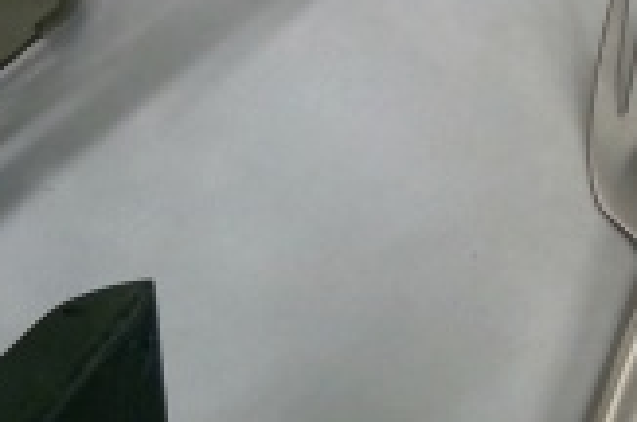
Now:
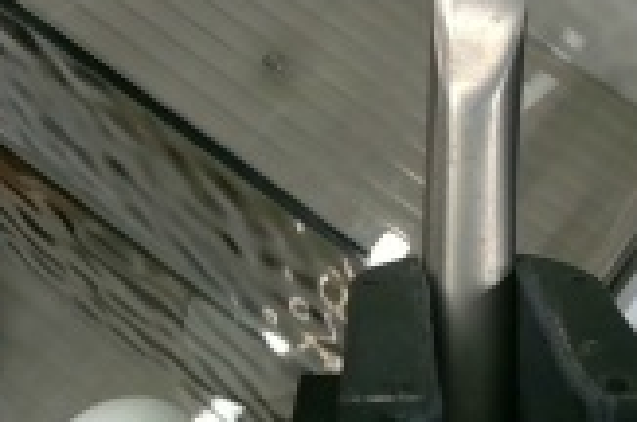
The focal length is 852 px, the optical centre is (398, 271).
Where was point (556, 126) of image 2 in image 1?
out of view
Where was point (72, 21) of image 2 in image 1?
out of view
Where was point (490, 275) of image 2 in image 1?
moved
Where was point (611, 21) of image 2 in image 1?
out of view
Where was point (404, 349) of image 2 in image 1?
on the gripper
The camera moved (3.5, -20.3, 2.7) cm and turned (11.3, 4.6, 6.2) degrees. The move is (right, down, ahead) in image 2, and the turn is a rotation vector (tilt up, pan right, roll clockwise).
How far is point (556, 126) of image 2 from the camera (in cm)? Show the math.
Same point in image 1: out of view, so can't triangulate
Depth ≈ 28.9 cm
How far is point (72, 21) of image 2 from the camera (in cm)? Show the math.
Same point in image 1: out of view, so can't triangulate
Depth ≈ 28.3 cm
